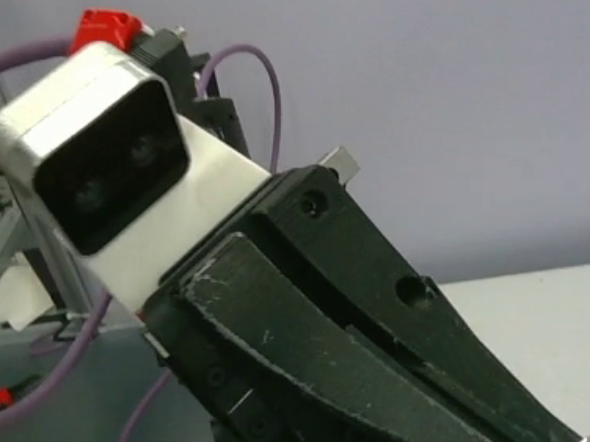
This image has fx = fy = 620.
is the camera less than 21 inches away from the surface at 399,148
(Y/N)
N
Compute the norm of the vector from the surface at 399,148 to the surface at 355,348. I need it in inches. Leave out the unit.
22.0
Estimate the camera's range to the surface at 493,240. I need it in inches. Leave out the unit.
29.8
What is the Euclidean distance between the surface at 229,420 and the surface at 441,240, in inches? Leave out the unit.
25.1
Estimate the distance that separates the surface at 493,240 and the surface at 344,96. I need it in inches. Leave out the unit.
10.5
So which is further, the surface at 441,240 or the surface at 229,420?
surface at 441,240
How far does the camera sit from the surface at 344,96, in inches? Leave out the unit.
24.8
